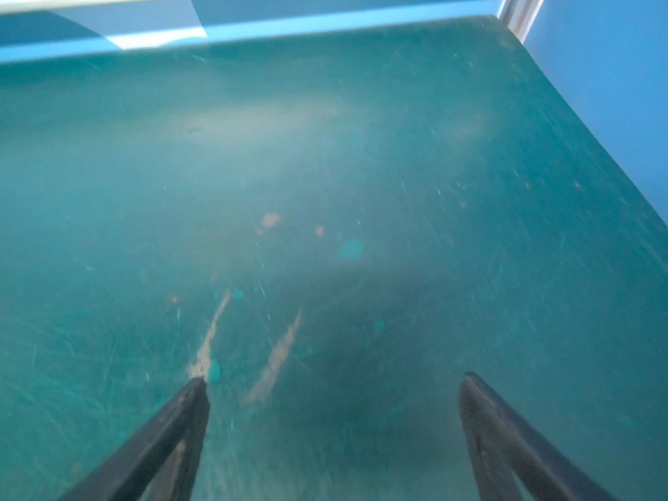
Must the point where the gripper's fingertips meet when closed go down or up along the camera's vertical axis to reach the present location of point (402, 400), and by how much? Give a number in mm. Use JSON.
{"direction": "down", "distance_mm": 35}

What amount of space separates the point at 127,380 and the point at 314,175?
185mm

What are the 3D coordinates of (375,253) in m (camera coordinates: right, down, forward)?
(0.031, 0.001, 0.207)

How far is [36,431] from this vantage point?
0.532ft

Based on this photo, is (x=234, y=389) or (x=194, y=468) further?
(x=234, y=389)

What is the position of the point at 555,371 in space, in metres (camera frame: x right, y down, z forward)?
(0.129, 0.066, 0.172)

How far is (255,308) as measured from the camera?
19.0cm

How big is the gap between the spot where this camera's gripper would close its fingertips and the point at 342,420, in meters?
0.078

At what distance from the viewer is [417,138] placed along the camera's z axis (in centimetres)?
25.8

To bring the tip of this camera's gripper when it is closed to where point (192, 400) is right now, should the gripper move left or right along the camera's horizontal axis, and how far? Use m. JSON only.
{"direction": "left", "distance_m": 0.042}

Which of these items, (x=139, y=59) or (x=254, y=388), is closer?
(x=254, y=388)

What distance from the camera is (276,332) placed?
0.183m

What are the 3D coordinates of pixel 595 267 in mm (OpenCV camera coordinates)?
(181, 11, 200)

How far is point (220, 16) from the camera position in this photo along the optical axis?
33.8cm

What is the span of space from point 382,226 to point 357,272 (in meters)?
0.041

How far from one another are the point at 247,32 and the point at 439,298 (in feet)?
1.254

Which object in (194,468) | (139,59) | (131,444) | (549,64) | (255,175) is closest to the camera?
(131,444)

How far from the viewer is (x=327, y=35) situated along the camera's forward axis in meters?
0.342

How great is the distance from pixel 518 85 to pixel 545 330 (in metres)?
0.246

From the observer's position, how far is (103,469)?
0.207 ft

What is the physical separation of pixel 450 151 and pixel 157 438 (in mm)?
264

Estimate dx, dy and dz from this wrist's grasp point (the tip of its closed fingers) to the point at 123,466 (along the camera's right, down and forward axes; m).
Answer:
(-0.044, 0.001, -0.033)

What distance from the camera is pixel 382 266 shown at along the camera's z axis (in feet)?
0.664

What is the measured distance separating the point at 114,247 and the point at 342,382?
19.3cm

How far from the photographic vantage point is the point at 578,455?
6.10 inches

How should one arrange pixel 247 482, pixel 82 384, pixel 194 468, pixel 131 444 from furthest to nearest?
1. pixel 82 384
2. pixel 247 482
3. pixel 194 468
4. pixel 131 444
